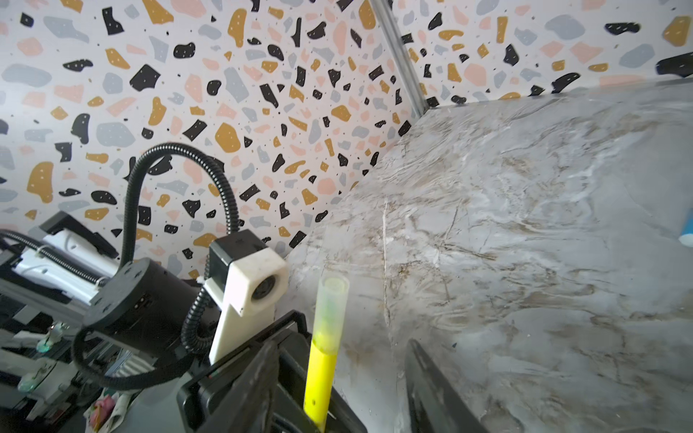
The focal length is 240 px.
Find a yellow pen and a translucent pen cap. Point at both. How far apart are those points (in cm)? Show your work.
Yellow pen: at (319, 375), depth ~ 13.1 cm
Translucent pen cap: at (329, 303), depth ~ 12.1 cm
Difference in the image plane ~ 4.0 cm
Depth difference = 13.1 - 12.1 = 1.0 cm
Straight-line distance = sqrt(difference in the image plane**2 + depth difference**2) = sqrt(4.0**2 + 1.0**2) = 4.1 cm
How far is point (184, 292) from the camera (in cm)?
21.6
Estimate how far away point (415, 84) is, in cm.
77.9
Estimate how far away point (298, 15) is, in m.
0.613
